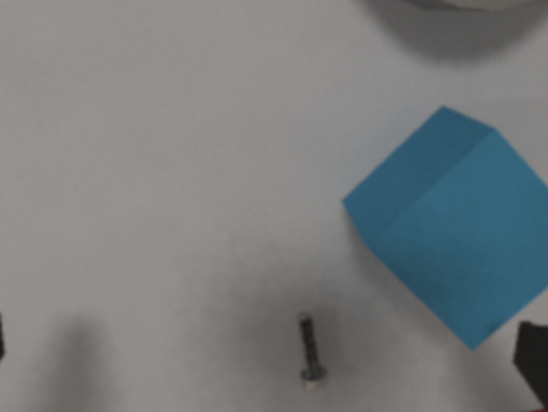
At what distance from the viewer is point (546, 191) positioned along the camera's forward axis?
128 mm

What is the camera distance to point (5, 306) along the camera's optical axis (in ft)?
0.54

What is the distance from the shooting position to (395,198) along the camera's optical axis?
0.14 m

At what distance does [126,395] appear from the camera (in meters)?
0.17

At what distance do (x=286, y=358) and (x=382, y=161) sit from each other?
60 millimetres

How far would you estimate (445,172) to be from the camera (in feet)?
0.41

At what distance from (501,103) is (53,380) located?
13.8cm

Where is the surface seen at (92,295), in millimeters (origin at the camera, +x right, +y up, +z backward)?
(-48, -24, -166)

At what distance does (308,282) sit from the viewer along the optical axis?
168mm

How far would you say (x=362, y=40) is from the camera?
5.94 inches

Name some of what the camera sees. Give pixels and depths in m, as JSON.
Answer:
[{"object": "block", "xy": [466, 224], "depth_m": 0.129}, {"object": "bolt", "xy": [310, 356], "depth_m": 0.168}]

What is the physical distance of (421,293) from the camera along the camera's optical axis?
13.3 centimetres

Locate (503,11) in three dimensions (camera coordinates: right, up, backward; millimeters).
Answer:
(54, 46, -151)
